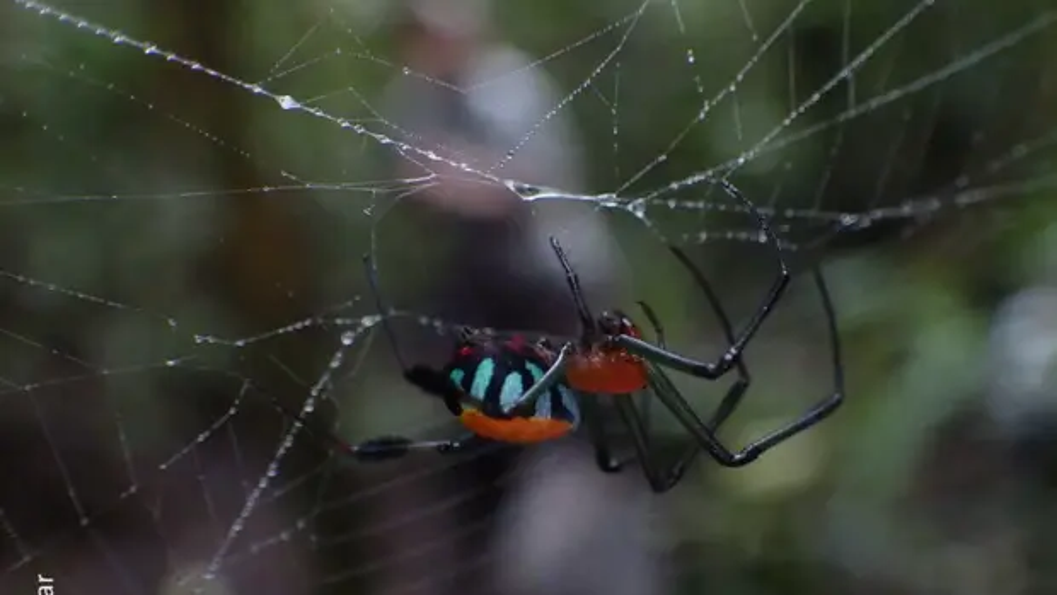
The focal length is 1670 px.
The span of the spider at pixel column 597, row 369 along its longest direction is 3.2 centimeters.
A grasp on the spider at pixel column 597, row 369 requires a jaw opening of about 1.5 centimeters.
